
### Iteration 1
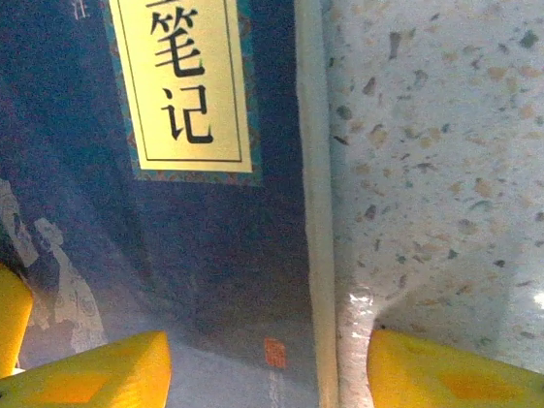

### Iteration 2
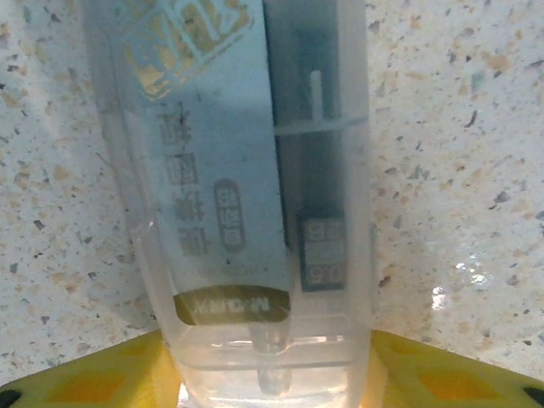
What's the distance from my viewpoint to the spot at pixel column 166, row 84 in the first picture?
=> about 77 mm
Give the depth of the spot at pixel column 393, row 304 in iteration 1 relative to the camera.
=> about 88 mm
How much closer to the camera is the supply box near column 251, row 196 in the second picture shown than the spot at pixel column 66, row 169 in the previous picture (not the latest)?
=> 35 mm
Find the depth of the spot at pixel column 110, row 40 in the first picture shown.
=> about 80 mm
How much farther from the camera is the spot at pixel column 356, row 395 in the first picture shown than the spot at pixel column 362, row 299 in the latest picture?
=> 23 mm
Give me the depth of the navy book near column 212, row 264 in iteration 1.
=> about 87 mm
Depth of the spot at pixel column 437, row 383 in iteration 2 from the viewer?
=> about 71 mm
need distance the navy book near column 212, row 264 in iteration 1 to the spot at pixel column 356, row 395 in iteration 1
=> about 53 mm
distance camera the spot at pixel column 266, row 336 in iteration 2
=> about 75 mm
